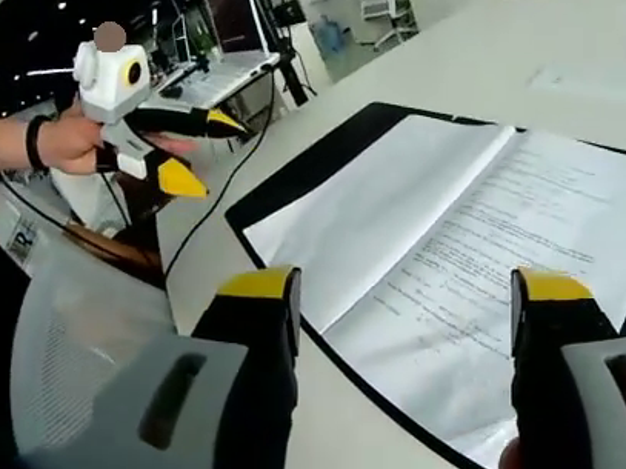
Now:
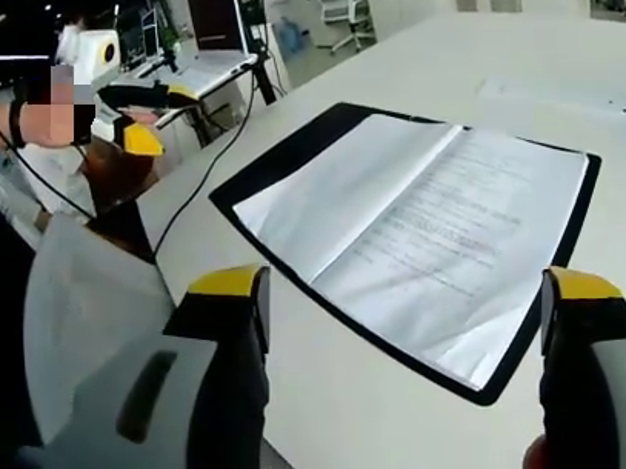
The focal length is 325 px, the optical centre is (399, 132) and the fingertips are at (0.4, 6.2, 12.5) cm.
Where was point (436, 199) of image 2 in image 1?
[482, 228]
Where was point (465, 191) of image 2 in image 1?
[520, 217]
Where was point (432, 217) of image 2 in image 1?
[477, 253]
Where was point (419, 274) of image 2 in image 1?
[456, 333]
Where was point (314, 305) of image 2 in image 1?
[327, 360]
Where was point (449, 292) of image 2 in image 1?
[494, 360]
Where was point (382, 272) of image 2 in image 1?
[409, 329]
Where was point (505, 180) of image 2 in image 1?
[570, 201]
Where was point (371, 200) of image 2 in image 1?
[402, 227]
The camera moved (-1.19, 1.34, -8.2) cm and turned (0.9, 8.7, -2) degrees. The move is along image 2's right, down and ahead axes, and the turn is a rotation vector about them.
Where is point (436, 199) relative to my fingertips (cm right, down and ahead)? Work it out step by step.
In image 1: (482, 228)
Lens distortion: too large to triangulate
Depth by eye ≈ 35.0 cm
Right of the camera = (x − centre x) × depth / focal length = (436 − 399) × 35.0 / 325 = 4.0 cm
Down from the camera = (y − centre y) × depth / focal length = (199 − 132) × 35.0 / 325 = 7.2 cm
Offset = (right, down, depth) − fingertips = (4.0, 7.2, 35.0) − (0.4, 6.2, 12.5) = (3.6, 1.0, 22.5) cm
Would closing now pinch that exact spot? no
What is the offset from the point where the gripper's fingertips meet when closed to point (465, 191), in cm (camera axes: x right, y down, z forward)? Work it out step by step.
In image 1: (520, 217)
Lens distortion: too large to triangulate
Depth by eye ≈ 35.1 cm
Right of the camera ≈ 7.3 cm
Down from the camera ≈ 6.5 cm
Offset = (right, down, depth) − fingertips = (7.3, 6.5, 35.1) − (0.4, 6.2, 12.5) = (6.9, 0.3, 22.6) cm
Would closing now pinch that exact spot? no
